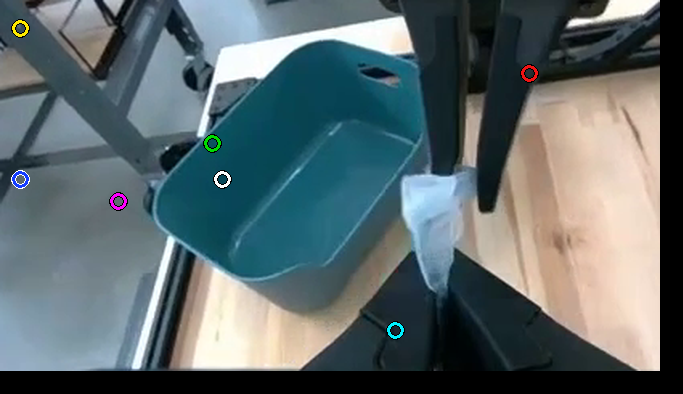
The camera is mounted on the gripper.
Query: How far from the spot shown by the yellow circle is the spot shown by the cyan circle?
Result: It's about 144.8 cm.
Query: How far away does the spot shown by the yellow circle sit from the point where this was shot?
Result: It's 126.9 cm away.
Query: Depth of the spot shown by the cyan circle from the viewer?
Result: I'd say 6.8 cm.
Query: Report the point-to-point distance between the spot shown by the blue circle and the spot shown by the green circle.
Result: Roughly 202.3 cm.
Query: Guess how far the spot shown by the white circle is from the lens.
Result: Estimated at 58.4 cm.
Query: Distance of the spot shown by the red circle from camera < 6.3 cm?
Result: No
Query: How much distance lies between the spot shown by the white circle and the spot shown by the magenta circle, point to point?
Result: ~154.4 cm
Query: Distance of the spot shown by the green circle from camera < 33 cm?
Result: No
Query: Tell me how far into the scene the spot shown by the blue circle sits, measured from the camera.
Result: It's about 224.8 cm away.
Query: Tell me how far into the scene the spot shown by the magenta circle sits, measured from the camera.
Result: Somewhere near 198.5 cm.
